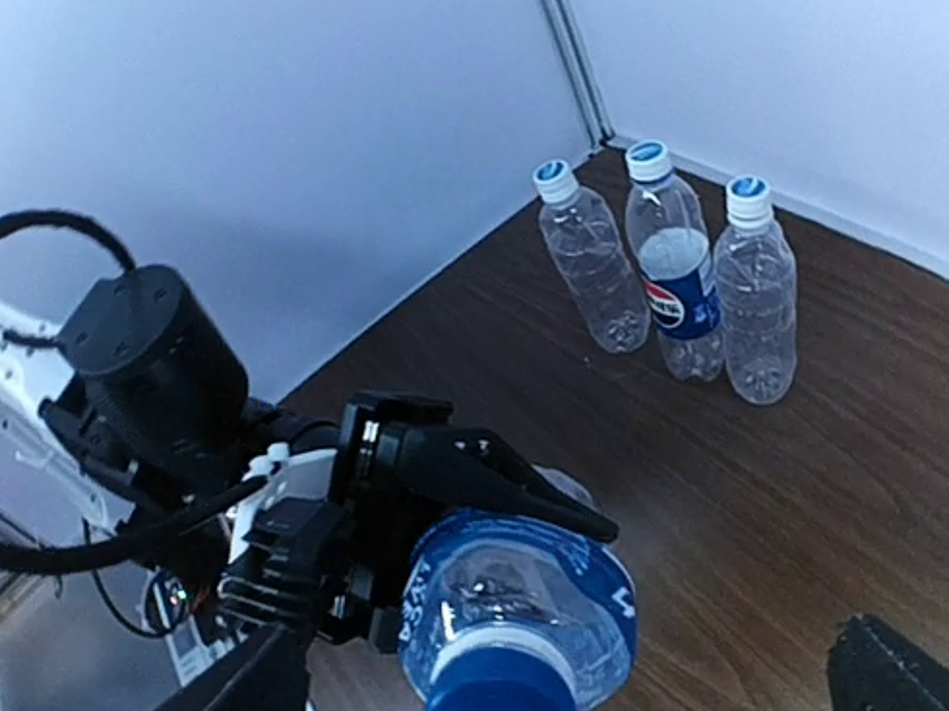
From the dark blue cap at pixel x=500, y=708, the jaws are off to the right as seen in the photo.
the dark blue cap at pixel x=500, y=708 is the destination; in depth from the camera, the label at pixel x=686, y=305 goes closer
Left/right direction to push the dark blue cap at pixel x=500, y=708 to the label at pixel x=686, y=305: right.
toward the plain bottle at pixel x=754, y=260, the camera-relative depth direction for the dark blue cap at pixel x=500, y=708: farther
